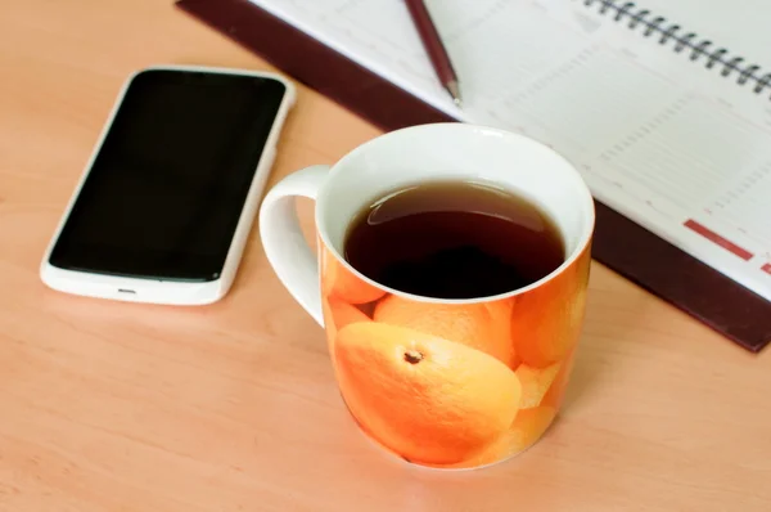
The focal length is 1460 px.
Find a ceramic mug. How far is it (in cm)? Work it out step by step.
Pixel: (429, 340)
Endpoints: (373, 139), (504, 458)
Apparent size = sqrt((504 - 373)^2 + (458 - 139)^2) = 345 px
Real size ≈ 10.9 cm
Distance from the camera = focal length * real size / apparent size = 1460 * 10.9 / 345 = 46.1 cm
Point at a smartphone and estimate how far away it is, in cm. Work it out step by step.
Pixel: (171, 187)
Endpoints: (94, 295), (253, 73)
Apparent size = sqrt((253 - 94)^2 + (295 - 73)^2) = 273 px
Real size ≈ 10.8 cm
Distance from the camera = focal length * real size / apparent size = 1460 * 10.8 / 273 = 57.8 cm
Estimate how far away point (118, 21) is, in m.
0.695
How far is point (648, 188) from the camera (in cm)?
58.0
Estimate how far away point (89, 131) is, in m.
0.626
